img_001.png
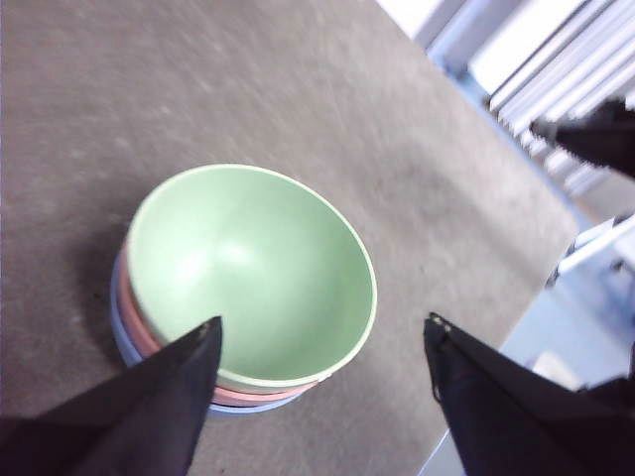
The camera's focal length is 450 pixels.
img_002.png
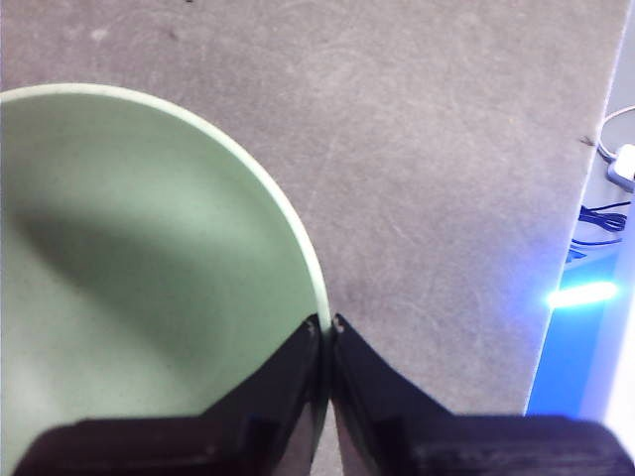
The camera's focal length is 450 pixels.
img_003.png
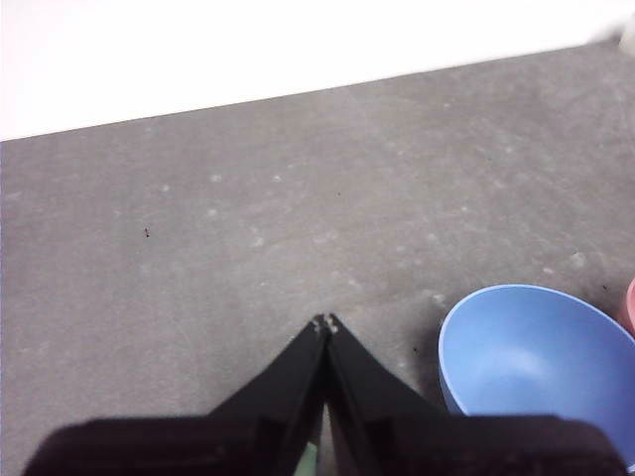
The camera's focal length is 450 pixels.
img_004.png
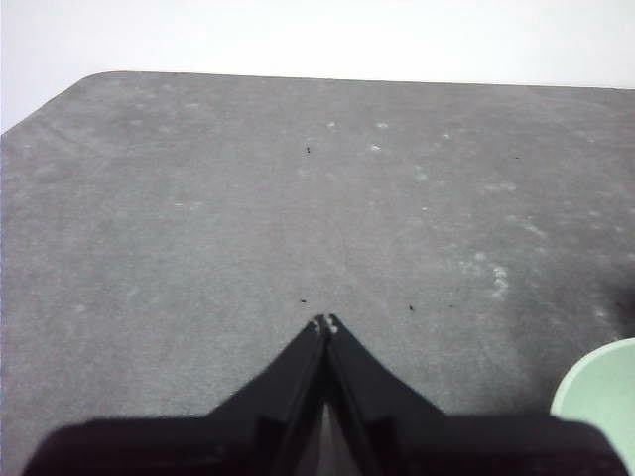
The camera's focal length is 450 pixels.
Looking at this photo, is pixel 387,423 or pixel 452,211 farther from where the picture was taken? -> pixel 452,211
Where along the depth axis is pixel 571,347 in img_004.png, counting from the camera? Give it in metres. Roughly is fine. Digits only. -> 0.29
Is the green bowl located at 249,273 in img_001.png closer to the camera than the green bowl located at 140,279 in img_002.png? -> No
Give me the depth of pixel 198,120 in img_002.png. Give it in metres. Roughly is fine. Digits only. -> 0.12
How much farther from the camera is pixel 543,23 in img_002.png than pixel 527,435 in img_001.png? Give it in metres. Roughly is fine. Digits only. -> 0.20
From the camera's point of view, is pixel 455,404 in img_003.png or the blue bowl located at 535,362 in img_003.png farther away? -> blue bowl located at 535,362 in img_003.png
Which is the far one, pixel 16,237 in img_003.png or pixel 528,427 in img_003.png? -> pixel 16,237 in img_003.png
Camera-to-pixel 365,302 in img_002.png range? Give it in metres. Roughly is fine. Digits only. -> 0.25
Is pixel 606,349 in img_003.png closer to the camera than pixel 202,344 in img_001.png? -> No
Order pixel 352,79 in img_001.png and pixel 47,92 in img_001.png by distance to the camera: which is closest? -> pixel 47,92 in img_001.png
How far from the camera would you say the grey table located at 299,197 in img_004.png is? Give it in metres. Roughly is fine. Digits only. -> 0.43
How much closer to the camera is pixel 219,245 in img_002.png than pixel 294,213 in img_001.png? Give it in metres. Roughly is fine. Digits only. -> 0.17
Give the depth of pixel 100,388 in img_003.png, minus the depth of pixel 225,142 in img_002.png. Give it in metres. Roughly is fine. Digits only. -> 0.27
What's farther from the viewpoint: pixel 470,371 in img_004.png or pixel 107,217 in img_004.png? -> pixel 107,217 in img_004.png
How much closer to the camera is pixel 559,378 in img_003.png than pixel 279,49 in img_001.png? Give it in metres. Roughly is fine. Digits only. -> 0.28
